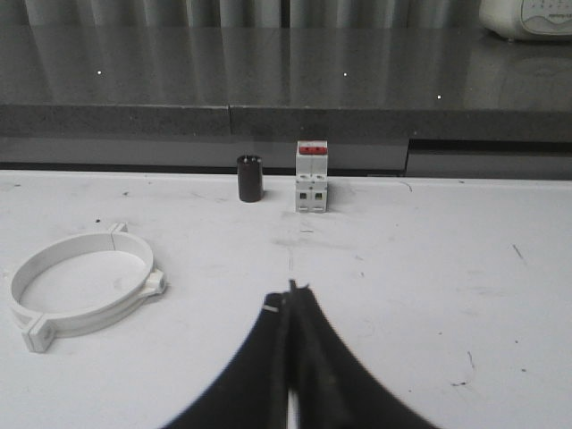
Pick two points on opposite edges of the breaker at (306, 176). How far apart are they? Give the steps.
Actual span ≈ 3.4 cm
Endpoints: (296, 176), (326, 176)
Apparent span = 326 - 296 = 30 px
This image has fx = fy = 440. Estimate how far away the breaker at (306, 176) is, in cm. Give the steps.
Depth = focal length × actual span / apparent span = 440 × 3.4 / 30 = 49.9 cm
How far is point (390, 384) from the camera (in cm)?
30.8
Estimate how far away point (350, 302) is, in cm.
37.9
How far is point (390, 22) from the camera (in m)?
1.087
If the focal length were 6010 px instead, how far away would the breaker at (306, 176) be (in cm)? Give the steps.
Depth = focal length × actual span / apparent span = 6010 × 3.4 / 30 = 681.1 cm
